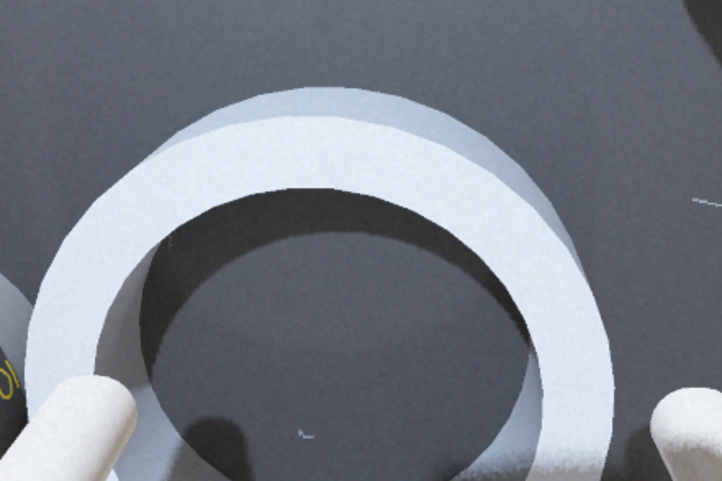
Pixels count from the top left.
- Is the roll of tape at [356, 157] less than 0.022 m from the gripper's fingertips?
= Nope
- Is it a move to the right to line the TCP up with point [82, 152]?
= Nope
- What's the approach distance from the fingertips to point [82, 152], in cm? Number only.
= 5.1
